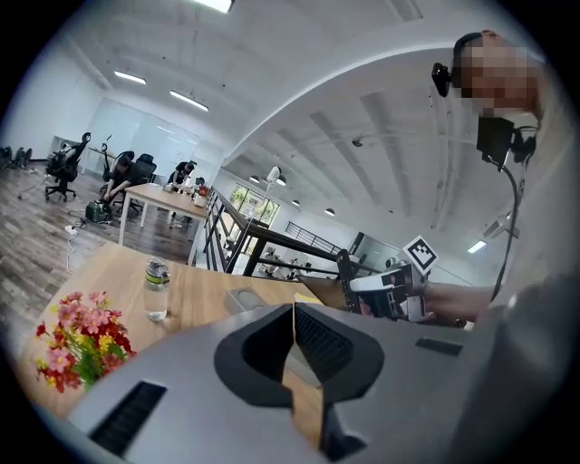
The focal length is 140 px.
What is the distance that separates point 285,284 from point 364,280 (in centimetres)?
75.2

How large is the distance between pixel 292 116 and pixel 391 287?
169.7cm

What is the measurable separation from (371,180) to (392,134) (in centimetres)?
225.8

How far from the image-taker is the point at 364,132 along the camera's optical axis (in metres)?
2.393

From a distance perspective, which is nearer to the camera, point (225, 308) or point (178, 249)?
point (225, 308)

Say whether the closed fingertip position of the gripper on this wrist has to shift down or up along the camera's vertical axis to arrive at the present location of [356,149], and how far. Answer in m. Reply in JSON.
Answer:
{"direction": "up", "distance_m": 2.293}

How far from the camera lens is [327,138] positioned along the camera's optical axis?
10.279 ft

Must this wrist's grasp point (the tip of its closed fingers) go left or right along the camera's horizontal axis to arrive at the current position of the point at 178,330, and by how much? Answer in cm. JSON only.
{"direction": "left", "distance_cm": 32.6}

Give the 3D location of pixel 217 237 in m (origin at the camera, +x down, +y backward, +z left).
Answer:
(0.038, -1.474, 0.867)

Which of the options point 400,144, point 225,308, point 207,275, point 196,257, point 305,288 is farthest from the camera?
point 400,144

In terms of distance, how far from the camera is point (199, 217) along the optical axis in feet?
4.654

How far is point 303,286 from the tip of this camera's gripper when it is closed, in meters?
0.948

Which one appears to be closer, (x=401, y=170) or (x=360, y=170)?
(x=401, y=170)

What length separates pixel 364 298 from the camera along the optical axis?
0.769ft

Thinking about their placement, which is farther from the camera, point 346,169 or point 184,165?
point 346,169

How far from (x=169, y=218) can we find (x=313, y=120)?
4.094 metres

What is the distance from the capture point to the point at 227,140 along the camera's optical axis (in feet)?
13.654

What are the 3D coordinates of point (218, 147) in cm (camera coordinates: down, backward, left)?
(-324.1, -422.6, 270.3)

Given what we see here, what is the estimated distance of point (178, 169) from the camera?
8.526ft

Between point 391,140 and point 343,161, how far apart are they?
1.820 metres

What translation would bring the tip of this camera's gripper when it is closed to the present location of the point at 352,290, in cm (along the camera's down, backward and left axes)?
(5.3, -12.8, -10.6)

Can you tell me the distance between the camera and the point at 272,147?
4714 mm

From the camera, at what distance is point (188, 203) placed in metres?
1.603

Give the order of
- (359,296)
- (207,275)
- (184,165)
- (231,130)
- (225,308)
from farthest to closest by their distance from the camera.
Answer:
1. (231,130)
2. (184,165)
3. (207,275)
4. (225,308)
5. (359,296)

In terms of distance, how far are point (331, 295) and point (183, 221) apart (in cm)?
366.3

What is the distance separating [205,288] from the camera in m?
0.492

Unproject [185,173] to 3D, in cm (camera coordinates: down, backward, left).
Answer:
(-151.2, -272.4, 263.1)
